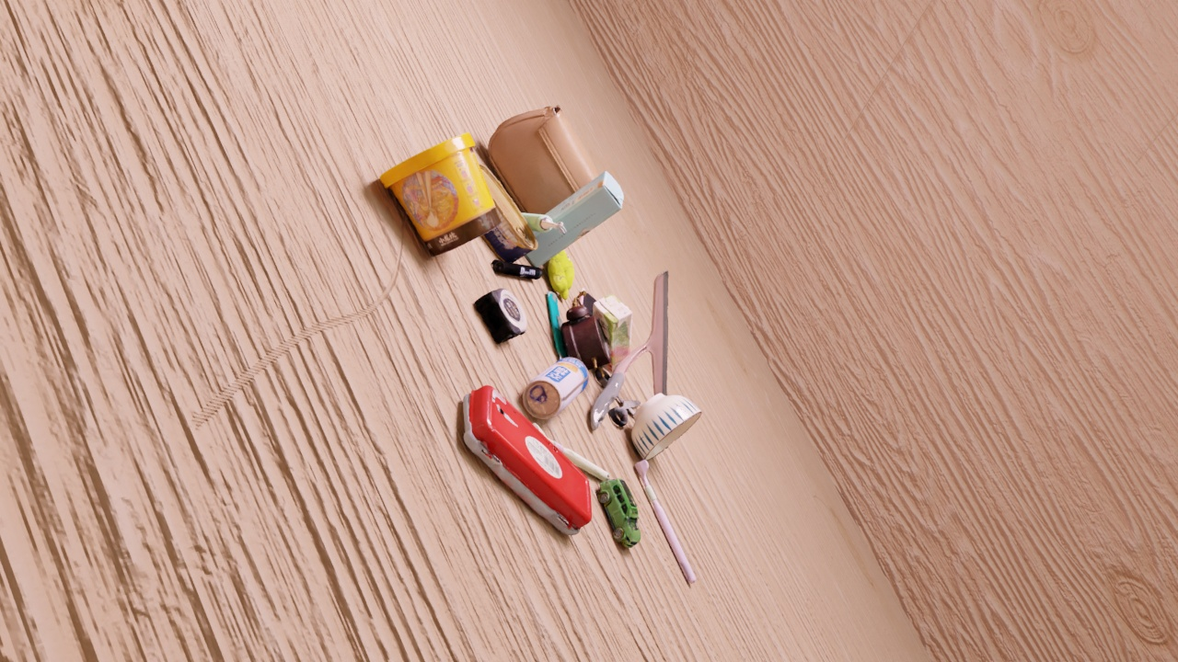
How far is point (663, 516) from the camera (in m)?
1.228
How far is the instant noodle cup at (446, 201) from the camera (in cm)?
100.7
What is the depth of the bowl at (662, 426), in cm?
130.9
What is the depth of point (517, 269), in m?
1.223
